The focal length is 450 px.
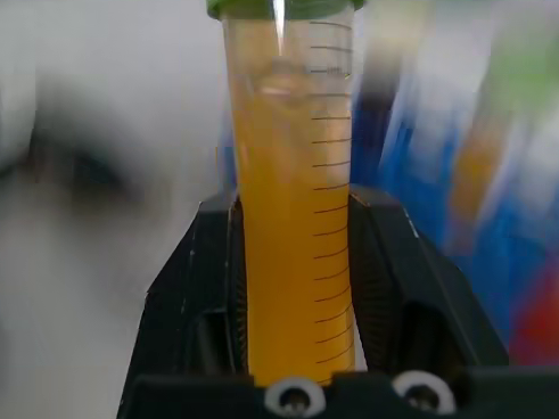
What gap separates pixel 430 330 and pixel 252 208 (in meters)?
0.043

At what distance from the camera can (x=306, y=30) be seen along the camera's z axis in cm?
8.1

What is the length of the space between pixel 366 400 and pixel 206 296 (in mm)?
26

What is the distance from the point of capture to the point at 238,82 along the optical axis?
89 mm

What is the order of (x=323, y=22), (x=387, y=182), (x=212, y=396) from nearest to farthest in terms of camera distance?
(x=212, y=396)
(x=323, y=22)
(x=387, y=182)

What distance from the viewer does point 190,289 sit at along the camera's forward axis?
6.8cm

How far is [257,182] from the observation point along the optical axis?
0.092 m

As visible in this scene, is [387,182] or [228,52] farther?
[387,182]

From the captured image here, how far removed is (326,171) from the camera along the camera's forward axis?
91 mm

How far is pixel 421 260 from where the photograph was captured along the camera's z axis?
0.241 ft

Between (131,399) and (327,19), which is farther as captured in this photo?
(327,19)

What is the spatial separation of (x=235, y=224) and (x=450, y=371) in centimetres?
4.3

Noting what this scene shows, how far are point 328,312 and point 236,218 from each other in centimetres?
3.0

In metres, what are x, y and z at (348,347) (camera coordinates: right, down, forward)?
(0.016, 0.032, 0.107)

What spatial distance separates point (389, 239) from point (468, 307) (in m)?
0.017

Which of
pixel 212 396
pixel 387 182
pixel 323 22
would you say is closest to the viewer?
pixel 212 396

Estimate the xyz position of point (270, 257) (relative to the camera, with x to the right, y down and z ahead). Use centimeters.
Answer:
(-0.2, 1.0, 9.5)

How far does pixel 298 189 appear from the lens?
0.090 metres

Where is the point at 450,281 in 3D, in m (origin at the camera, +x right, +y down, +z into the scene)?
(0.026, 0.011, 0.071)

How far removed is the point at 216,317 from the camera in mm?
65

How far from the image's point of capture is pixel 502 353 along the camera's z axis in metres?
0.067

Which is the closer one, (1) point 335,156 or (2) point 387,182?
(1) point 335,156

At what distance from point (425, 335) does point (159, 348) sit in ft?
0.127
